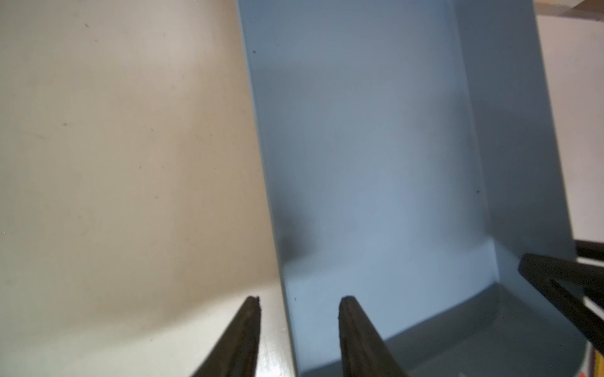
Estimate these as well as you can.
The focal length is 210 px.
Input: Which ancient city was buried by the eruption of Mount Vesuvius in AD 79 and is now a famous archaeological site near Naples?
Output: The city was Pompeii.
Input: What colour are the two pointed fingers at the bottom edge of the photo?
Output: Black or very dark
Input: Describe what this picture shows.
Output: A blue-grey, open-topped container sits on a pale, speckled surface, with dark gripper fingers at the bottom edge and another dark, jaw-like object at the right.
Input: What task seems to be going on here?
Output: A gripper seems to be reaching towards a container, perhaps to handle it or something in it.
Input: Measure the straight-line distance from the storage box at [376, 146] to pixel [76, 299]. Give it in cm. Roughly is fine. Format: JSON
Output: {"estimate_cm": 17}
